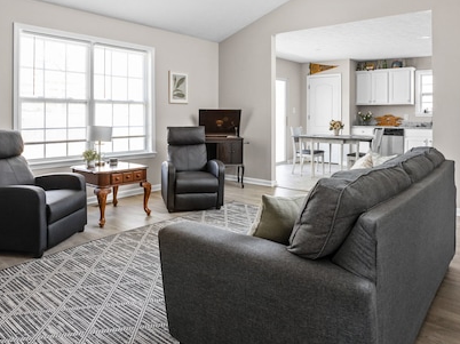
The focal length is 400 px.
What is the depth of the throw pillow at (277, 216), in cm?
195.1
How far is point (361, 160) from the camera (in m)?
3.058
